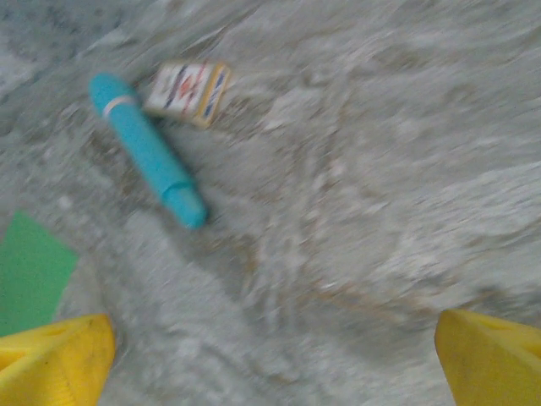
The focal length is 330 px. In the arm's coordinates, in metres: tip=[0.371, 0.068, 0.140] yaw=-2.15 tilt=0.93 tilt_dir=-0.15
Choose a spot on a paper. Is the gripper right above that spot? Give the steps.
Paper: pixel (30, 271)
Going straight down, the gripper lands at: (378, 329)
Gap right in the image ≈ -0.421 m
Gap up in the image ≈ 0.076 m
Image right, in the arm's axes = (cos(yaw), sin(yaw)) = (cos(-2.15), sin(-2.15)) = (-0.547, -0.837)
Image up, in the arm's axes = (-sin(yaw), cos(yaw)) = (0.837, -0.547)
Move = gap right * image right + gap up * image up = -0.421 * (-0.547, -0.837) + 0.076 * (0.837, -0.547) = (0.294, 0.311) m
Goal = tip + move = (0.371, 0.068) + (0.294, 0.311) = (0.665, 0.379) m
Distance to move = sqrt(0.294^2 + 0.311^2) = 0.428 m
Lined up (within 0.02 m)? 0.428 >= 0.02, so no
